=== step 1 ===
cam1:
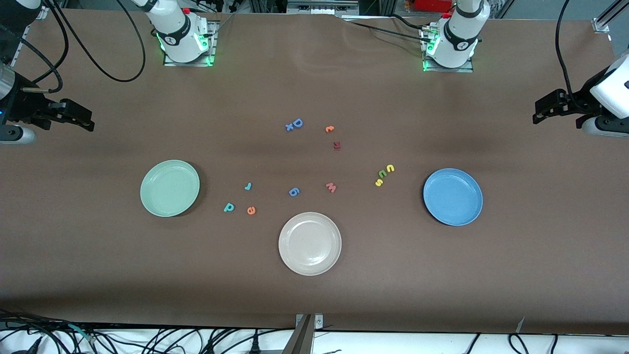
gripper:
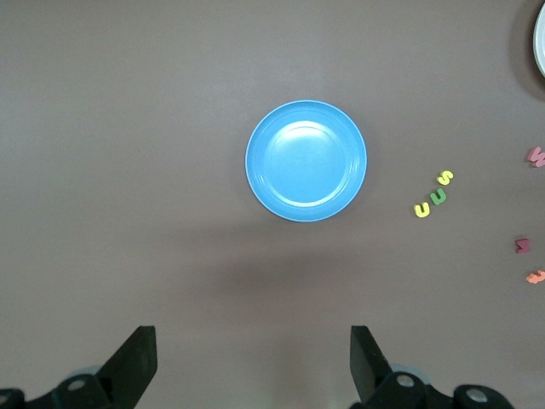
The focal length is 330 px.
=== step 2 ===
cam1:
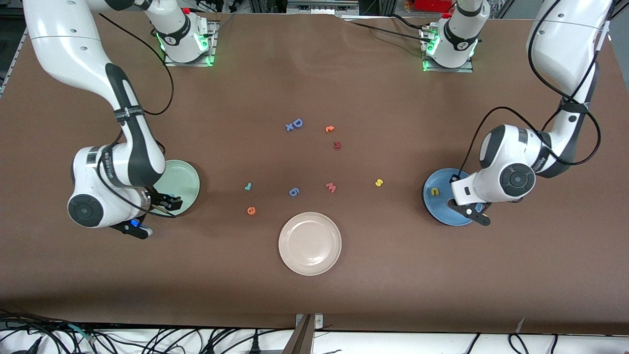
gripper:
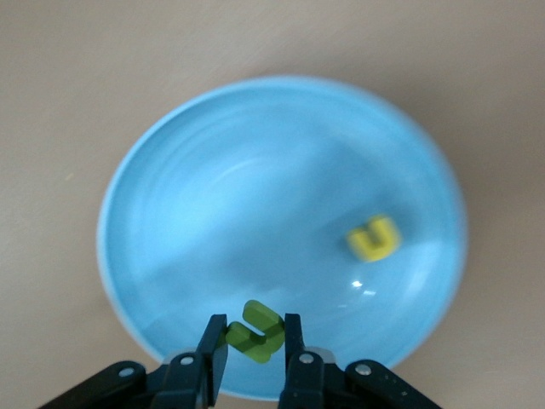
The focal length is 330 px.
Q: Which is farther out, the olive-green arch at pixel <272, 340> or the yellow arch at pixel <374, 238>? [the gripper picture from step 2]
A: The yellow arch.
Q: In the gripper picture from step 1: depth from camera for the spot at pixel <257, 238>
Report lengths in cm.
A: About 58.4 cm.
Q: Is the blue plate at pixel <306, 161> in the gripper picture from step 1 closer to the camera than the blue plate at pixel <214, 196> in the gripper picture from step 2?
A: No.
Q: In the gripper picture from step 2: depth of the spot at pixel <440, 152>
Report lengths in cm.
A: About 18.8 cm.
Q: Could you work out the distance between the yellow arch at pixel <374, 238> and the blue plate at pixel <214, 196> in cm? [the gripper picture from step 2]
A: About 9.7 cm.
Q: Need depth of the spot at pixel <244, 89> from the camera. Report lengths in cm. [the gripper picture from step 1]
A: About 54.0 cm.
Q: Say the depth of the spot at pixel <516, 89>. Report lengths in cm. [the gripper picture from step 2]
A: About 17.8 cm.
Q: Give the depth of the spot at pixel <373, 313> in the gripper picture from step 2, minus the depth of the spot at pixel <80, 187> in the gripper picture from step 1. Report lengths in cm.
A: -35.4 cm.
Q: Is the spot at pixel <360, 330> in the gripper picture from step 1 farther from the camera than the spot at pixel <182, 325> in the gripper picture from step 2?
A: No.
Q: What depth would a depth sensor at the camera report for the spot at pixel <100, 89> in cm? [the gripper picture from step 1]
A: About 53.7 cm.
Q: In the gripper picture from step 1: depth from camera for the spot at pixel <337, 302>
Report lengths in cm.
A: About 60.5 cm.
